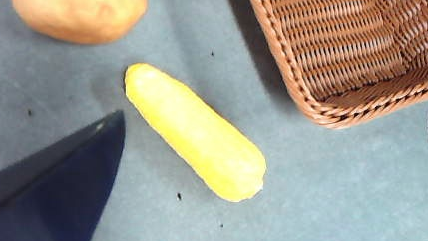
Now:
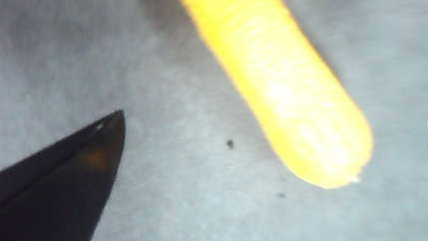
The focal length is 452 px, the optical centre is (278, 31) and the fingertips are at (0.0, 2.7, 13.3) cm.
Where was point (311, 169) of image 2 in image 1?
[230, 182]
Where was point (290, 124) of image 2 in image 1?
[211, 153]
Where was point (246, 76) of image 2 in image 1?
[178, 134]
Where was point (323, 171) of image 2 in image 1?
[239, 182]
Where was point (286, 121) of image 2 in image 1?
[208, 151]
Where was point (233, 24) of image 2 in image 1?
[165, 104]
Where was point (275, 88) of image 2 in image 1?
[197, 135]
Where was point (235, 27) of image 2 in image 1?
[166, 106]
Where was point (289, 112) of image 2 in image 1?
[209, 146]
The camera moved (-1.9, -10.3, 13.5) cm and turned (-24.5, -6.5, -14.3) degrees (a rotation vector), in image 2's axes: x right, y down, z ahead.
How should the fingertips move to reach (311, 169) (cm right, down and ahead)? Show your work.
Match in image 1: (230, 182)
Lens distortion: small
With the camera's turn undone = (230, 182) rotated by (24.5, 6.5, 14.3) degrees = (272, -25)
Disparity in y = -25 - 169 = -194 px
Pixels from centre = -25 - 31 = -56 px
Depth = (focal length × move down - pixels from centre × move ahead) / disparity = (452 × (-10.3) - (-56) × 13.5) / (-194) = (-4655.6 - (-756)) / (-194) = -3899.6 / (-194) = 20.1 cm
Right of the camera = (x - centre x) × depth / focal length = (311 - 278) × 20.1 / 452 = 1.5 cm
Down from the camera = (y - centre y) × depth / focal length = (169 - 31) × 20.1 / 452 = 6.1 cm
From the fingertips = (right, down, depth) - fingertips = (1.5, 6.1, 20.1) - (0.0, 2.7, 13.3) = (1.5, 3.4, 6.8) cm
If I closed now, would that point be between the fingertips? no
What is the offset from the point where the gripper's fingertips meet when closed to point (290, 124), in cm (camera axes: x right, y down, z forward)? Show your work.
Match in image 1: (211, 153)
Lens distortion: small
With the camera's turn undone = (211, 153) rotated by (24.5, 6.5, 14.3) degrees = (260, -56)
Disparity in y = -56 - 124 = -180 px
Pixels from centre = -56 - 31 = -87 px
Depth = (focal length × move down - pixels from centre × move ahead) / disparity = (452 × (-10.3) - (-87) × 13.5) / (-180) = (-4655.6 - (-1174.5)) / (-180) = -3481.1 / (-180) = 19.3 cm
Right of the camera = (x - centre x) × depth / focal length = (290 - 278) × 19.3 / 452 = 0.5 cm
Down from the camera = (y - centre y) × depth / focal length = (124 - 31) × 19.3 / 452 = 4.0 cm
From the fingertips = (right, down, depth) - fingertips = (0.5, 4.0, 19.3) - (0.0, 2.7, 13.3) = (0.5, 1.3, 6.0) cm
If I closed now, would that point be between the fingertips? no
